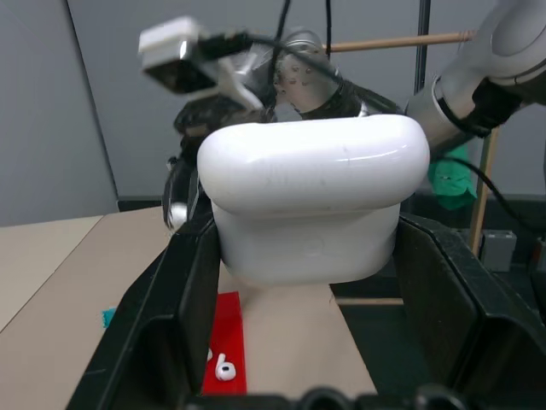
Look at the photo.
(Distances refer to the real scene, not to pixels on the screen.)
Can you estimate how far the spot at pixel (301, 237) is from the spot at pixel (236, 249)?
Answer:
About 1.8 centimetres.
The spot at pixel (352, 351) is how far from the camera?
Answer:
About 28.6 centimetres.
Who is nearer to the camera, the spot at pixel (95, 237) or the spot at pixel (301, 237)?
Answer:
The spot at pixel (301, 237).
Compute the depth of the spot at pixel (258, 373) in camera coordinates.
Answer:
About 27.3 centimetres.
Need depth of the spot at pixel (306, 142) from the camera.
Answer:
About 7.4 centimetres.
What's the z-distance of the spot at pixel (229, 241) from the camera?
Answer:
About 9.1 centimetres.
